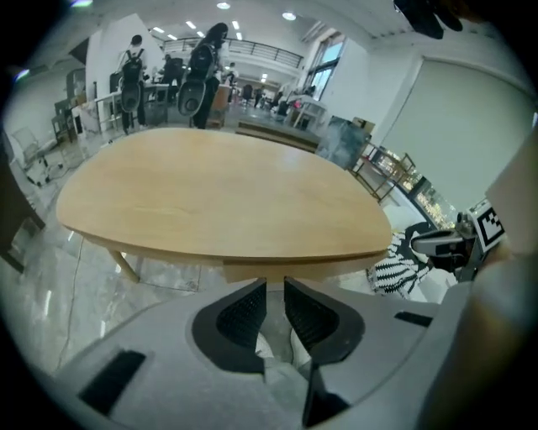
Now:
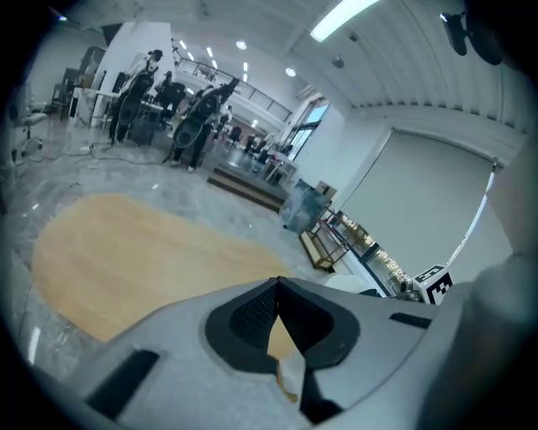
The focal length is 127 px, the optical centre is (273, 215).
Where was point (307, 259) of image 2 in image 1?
hidden
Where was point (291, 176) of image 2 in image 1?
[320, 118]
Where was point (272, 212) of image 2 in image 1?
[309, 154]
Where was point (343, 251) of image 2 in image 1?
[390, 186]
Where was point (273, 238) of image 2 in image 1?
hidden
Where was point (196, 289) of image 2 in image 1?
[277, 174]
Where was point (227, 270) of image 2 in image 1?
[301, 166]
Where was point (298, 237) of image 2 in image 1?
hidden
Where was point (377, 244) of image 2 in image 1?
[424, 178]
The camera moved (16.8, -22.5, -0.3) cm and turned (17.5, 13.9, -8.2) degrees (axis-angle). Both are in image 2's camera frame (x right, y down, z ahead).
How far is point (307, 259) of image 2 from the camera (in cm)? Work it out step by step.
Match in image 1: hidden, so can't triangulate
Depth by eye ≈ 167.3 cm
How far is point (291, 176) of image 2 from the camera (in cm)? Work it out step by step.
Match in image 1: (320, 118)
Lens distortion: too large to triangulate
Depth by eye ≈ 306.9 cm
